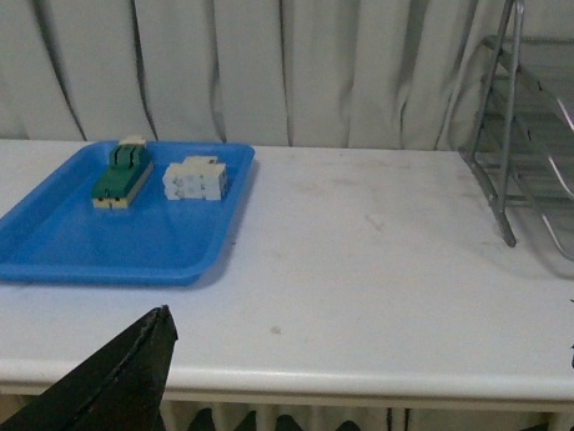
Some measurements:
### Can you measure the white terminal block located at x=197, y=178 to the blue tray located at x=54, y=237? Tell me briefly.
Around 182 millimeters, point to point.

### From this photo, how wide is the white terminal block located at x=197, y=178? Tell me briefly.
82 millimeters

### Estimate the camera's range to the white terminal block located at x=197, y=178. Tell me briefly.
Approximately 645 millimeters.

